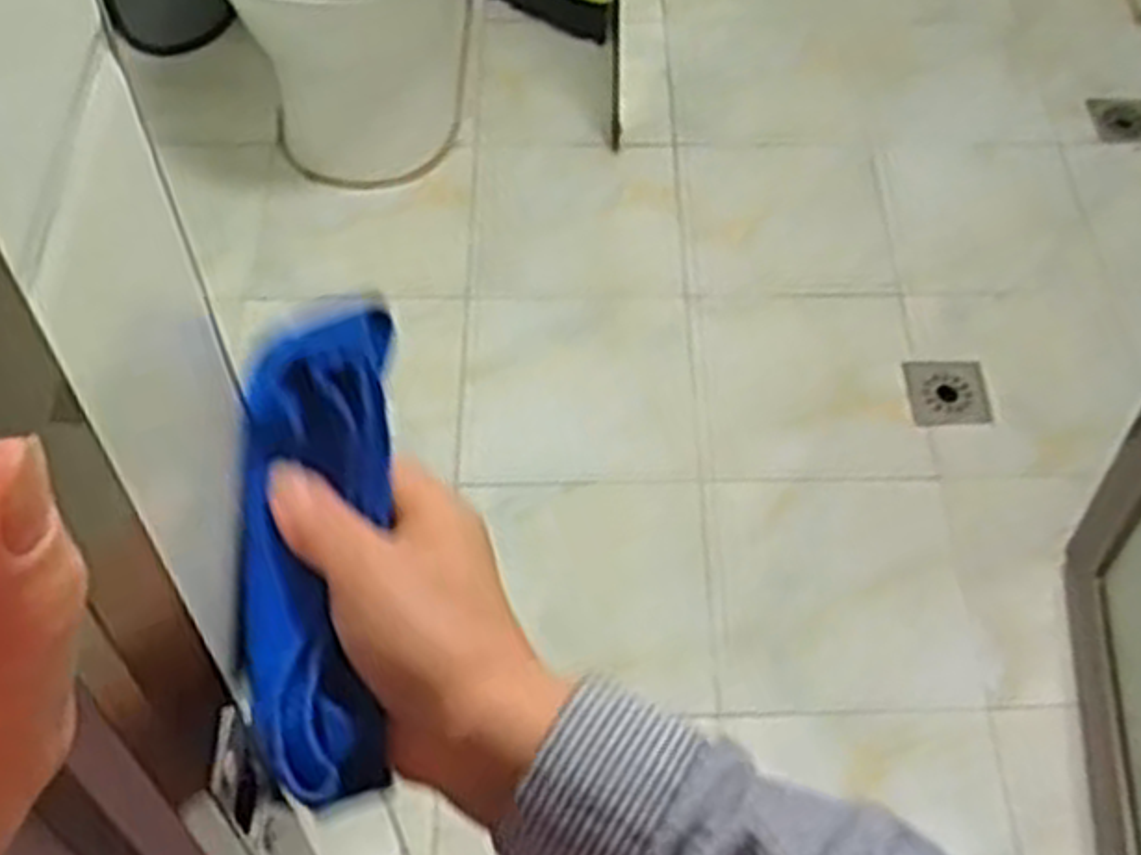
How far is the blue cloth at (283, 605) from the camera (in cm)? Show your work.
Edge pixels: (317, 303), (317, 811)
Real size ≈ 15.7 cm
Size in pixels = 811 - 303 = 508 px
Focal length ≈ 1310 px
Distance from the camera = focal length * real size / size in pixels = 1310 * 15.7 / 508 = 40.5 cm
